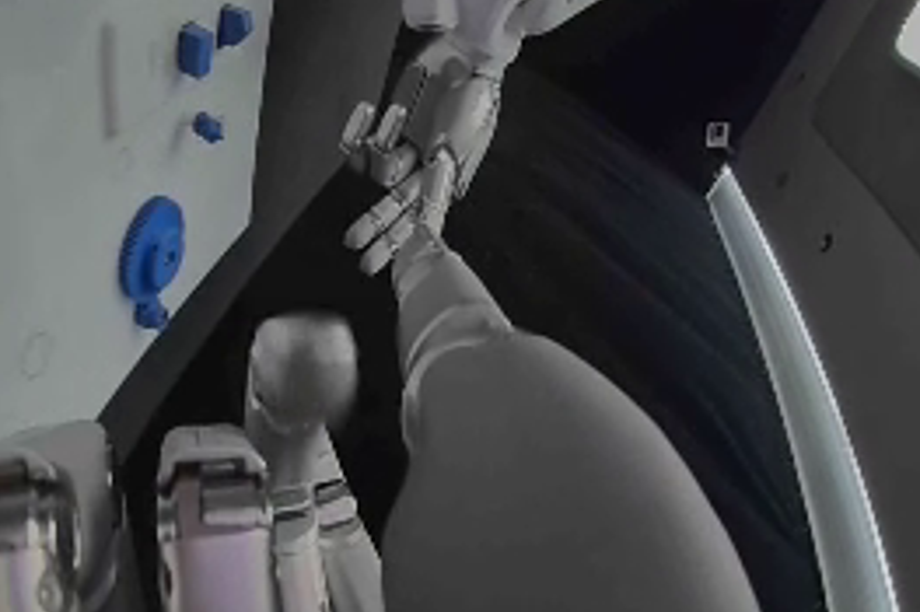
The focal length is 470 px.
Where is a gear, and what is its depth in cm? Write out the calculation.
Pixel: (148, 260)
Edge pixels: (152, 201), (152, 330)
Apparent size = 330 − 201 = 129 px
Actual size ≈ 7.9 cm
Distance = focal length × actual size / apparent size = 470 × 7.9 / 129 = 28.8 cm
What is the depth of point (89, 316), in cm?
25.9
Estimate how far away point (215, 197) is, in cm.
37.8
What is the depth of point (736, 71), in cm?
225.7
